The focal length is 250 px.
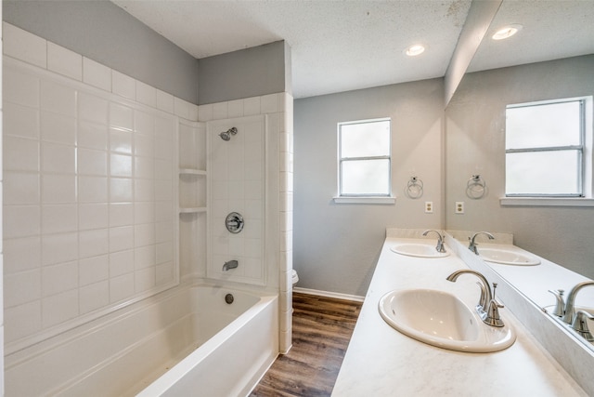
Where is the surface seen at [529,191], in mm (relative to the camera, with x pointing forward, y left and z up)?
(1102, -1024, 29)

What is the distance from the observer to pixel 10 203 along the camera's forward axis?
1.13 m

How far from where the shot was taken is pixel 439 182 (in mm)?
2502

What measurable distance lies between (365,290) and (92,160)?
2.68 metres

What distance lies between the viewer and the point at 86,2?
1397mm

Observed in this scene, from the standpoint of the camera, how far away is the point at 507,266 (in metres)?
1.20

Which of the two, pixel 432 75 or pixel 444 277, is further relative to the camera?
pixel 432 75

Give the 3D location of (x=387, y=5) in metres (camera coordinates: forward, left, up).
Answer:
(1.54, -0.56, 1.19)

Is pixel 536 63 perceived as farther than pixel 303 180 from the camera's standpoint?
No

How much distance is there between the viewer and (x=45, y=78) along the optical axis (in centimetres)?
125

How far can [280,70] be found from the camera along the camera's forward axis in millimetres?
1889

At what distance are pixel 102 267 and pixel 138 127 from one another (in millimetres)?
913

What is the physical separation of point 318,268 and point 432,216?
1352 millimetres

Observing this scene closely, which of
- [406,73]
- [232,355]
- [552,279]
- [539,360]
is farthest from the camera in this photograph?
[406,73]

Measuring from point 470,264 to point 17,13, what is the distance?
2794mm

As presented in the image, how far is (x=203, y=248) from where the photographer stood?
7.07ft

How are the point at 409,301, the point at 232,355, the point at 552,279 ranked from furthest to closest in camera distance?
the point at 232,355 → the point at 409,301 → the point at 552,279

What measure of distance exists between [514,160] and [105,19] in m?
2.37

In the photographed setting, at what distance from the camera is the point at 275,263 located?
6.28 feet

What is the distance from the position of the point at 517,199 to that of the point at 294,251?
89.4 inches

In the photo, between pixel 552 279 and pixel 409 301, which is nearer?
pixel 552 279

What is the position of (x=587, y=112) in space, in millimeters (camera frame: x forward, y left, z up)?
(738, -858, 255)

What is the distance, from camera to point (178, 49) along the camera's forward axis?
78.2 inches
